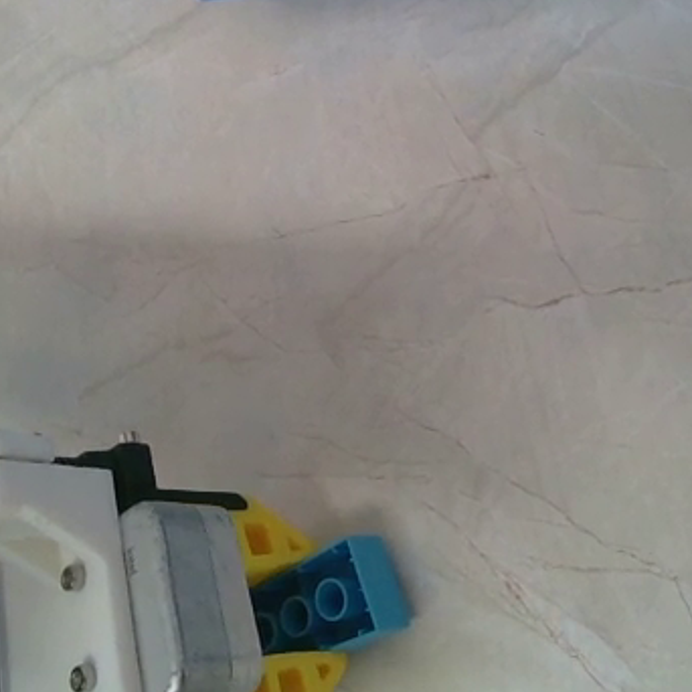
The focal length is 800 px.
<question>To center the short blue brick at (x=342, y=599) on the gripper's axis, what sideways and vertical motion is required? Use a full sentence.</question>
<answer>The in-plane displacement from the gripper axis to the short blue brick at (x=342, y=599) amounts to 0.1 centimeters to the left and 13.5 centimeters down.</answer>
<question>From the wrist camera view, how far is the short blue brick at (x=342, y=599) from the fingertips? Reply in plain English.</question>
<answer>Straight-line range from the fingertips to the short blue brick at (x=342, y=599): 18.1 centimeters.</answer>
